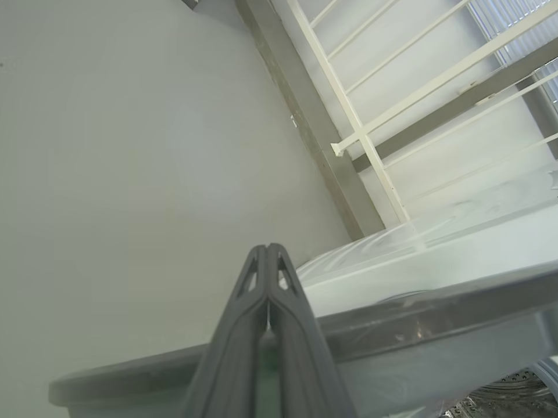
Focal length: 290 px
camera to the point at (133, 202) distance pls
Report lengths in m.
Close to 0.644 metres.

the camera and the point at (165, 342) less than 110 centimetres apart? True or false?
True.

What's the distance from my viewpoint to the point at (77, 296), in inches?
I'd estimate 20.0 inches.

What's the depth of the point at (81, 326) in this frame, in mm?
Maybe 495 millimetres.

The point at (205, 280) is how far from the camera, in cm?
The camera is 70.2 centimetres from the point at (205, 280).

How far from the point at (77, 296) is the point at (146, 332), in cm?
My estimate is 14.6 centimetres.

